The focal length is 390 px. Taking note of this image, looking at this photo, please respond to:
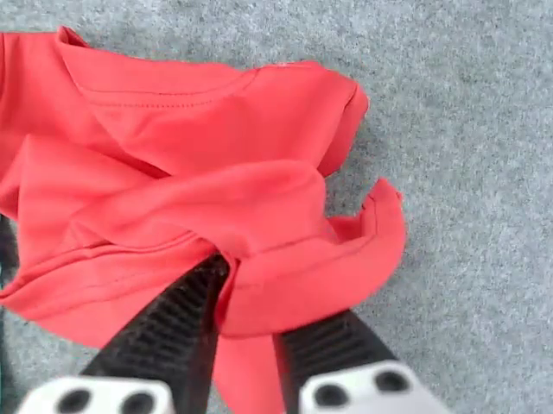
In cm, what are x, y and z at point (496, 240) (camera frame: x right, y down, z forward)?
(16.3, 2.8, 28.6)

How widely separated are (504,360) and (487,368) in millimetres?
14

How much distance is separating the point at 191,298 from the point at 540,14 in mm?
317

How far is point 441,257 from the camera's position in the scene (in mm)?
283

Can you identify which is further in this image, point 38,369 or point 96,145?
point 38,369

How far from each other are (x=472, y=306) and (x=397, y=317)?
0.057 metres

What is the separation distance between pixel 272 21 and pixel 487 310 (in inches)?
10.06

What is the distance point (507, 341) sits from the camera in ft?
0.970

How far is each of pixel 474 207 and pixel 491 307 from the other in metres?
0.077

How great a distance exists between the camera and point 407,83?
26.7cm

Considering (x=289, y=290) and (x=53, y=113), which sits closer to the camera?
(x=289, y=290)

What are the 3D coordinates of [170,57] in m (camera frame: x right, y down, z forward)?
(-0.063, -0.091, 0.248)

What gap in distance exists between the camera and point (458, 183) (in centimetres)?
27.8

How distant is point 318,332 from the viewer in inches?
3.78

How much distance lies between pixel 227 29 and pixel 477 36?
17.1 cm

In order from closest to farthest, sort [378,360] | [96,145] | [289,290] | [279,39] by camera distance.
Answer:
[378,360], [289,290], [96,145], [279,39]

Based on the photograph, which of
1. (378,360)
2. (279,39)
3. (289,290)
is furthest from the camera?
(279,39)

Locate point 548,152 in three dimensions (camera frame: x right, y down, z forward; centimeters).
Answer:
(20.0, -3.6, 28.4)

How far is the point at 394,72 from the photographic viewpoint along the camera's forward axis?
0.266 m

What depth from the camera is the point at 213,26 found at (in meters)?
0.250

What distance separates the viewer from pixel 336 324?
0.097 m

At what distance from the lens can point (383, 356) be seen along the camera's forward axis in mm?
85

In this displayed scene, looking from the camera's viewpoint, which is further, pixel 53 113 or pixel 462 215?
pixel 462 215
